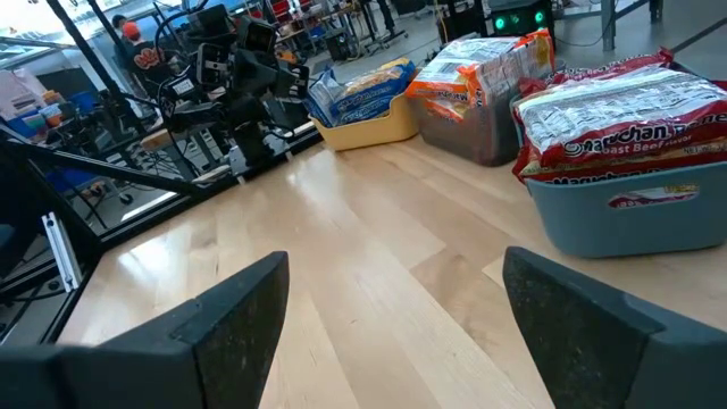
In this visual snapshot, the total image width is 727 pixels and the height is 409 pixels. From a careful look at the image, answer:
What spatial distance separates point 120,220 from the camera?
747mm

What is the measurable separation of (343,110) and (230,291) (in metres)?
0.60

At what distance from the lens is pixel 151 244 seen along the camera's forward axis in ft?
2.06

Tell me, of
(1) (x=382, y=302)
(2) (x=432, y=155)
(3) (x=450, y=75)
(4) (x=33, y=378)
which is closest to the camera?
(4) (x=33, y=378)

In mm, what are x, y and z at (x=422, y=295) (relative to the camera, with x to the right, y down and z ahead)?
(52, 79, 323)

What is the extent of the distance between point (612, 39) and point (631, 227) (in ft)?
11.01

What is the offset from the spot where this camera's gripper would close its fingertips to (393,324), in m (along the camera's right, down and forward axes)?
(0.015, 0.080, 0.198)

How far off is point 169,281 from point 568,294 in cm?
52.6

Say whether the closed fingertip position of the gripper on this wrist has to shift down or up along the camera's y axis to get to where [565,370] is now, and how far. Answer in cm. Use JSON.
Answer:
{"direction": "down", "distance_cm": 1.8}

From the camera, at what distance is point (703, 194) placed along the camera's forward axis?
0.24 m

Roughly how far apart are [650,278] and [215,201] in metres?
0.65

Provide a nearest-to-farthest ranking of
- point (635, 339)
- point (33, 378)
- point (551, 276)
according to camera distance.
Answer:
point (33, 378) < point (635, 339) < point (551, 276)

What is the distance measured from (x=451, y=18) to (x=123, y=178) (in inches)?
157.28

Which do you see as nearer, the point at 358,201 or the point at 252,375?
the point at 252,375

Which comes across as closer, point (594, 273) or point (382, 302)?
point (594, 273)

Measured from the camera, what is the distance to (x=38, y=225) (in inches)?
25.83

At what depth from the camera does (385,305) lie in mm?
329

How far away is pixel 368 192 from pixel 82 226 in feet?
1.79

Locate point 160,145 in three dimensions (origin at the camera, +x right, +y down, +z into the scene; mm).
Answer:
(-1051, -309, 1921)

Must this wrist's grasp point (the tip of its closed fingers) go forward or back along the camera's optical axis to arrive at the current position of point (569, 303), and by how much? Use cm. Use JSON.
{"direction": "back", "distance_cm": 3.1}

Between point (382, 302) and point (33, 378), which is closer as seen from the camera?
point (33, 378)

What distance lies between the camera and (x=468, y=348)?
26.5 cm

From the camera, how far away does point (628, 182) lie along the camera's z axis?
24.6 centimetres

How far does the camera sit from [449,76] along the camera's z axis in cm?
47.7

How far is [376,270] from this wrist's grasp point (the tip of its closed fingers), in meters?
0.27

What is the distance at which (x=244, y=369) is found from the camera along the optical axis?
0.07 metres

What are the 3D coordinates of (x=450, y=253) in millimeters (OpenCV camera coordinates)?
(85, 47, 355)
